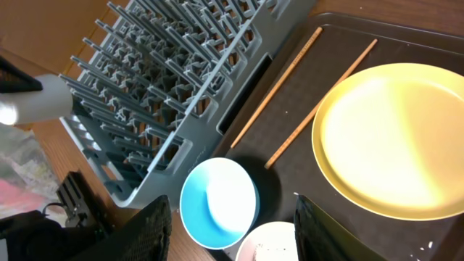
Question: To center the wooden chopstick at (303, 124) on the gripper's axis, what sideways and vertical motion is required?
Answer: Move the gripper 0.104 m to the right and 0.063 m down.

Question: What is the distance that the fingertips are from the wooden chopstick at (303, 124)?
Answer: It measures 0.269 m.

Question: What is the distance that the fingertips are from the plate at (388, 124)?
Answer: It measures 0.281 m.

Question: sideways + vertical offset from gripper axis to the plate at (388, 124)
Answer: In the end effector's frame, pointing the fingers straight at the plate at (388, 124) calls for a shift of 0.197 m to the right and 0.043 m down.

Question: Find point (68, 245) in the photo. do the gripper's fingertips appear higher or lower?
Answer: The gripper's fingertips are higher in the photo.

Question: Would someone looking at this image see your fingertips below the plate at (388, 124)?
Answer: Yes.

